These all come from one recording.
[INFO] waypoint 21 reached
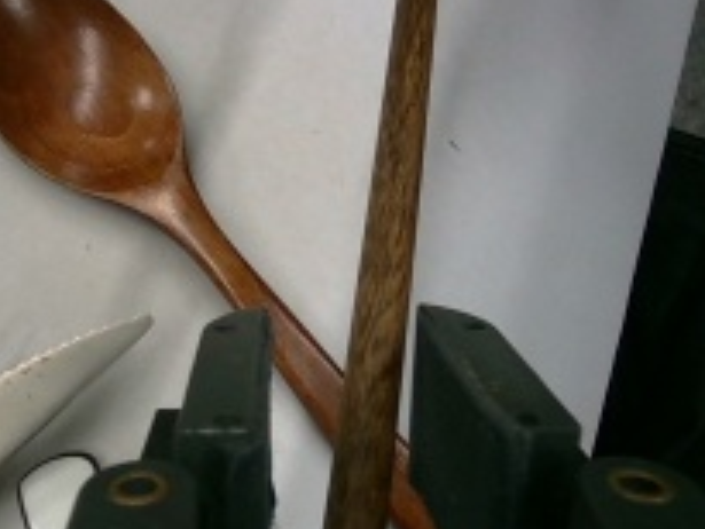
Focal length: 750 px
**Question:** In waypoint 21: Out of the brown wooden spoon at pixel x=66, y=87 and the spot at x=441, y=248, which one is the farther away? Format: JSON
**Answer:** {"answer": "spot at x=441, y=248"}

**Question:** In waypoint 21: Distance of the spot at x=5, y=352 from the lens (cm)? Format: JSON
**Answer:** {"answer_cm": 15.9}

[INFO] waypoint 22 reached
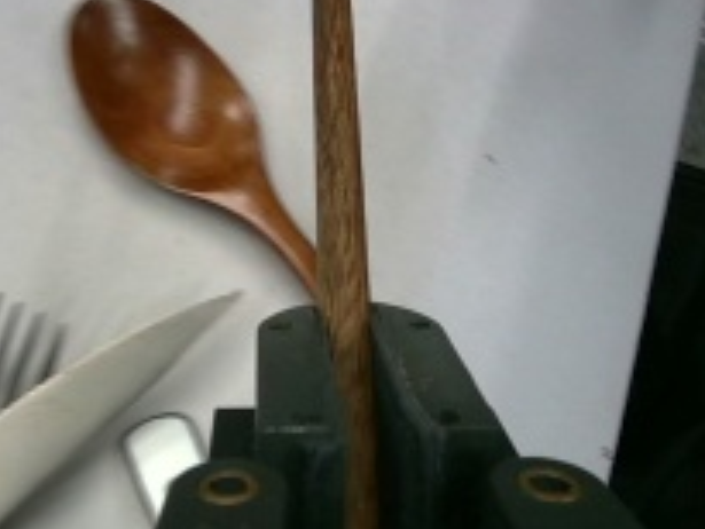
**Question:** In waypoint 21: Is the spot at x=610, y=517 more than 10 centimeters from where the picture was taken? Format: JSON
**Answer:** {"answer": false}

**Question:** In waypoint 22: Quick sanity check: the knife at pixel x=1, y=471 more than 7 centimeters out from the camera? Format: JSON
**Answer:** {"answer": true}

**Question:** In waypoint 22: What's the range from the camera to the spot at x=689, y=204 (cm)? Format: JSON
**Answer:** {"answer_cm": 39.5}

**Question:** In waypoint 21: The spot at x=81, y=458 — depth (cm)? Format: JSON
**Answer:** {"answer_cm": 15.2}

